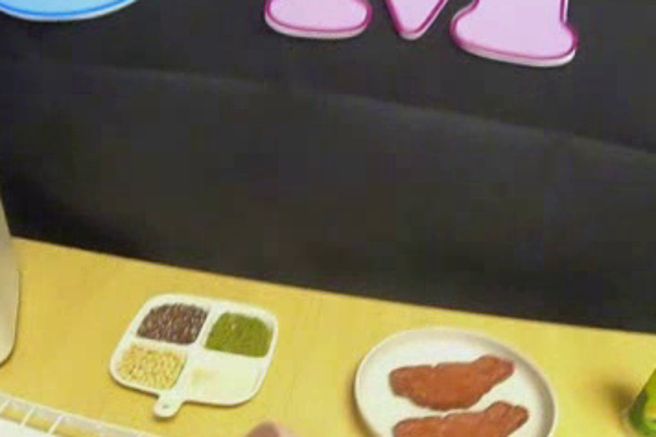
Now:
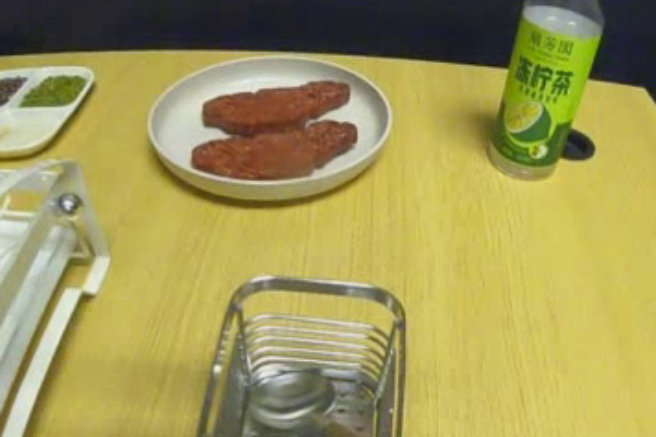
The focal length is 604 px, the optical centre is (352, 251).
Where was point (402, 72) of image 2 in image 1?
[547, 340]
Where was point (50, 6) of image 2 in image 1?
[211, 219]
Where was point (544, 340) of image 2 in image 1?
out of view
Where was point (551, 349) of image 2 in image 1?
out of view
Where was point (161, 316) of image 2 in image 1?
out of view
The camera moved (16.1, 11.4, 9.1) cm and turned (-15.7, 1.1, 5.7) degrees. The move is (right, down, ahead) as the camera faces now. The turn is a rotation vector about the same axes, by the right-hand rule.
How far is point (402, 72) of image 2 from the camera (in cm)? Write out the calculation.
In image 1: (547, 340)
Lens distortion: too large to triangulate
Depth by eye ≈ 58.4 cm
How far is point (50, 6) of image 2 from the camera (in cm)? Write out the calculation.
In image 1: (211, 219)
Lens distortion: too large to triangulate
Depth by eye ≈ 61.0 cm
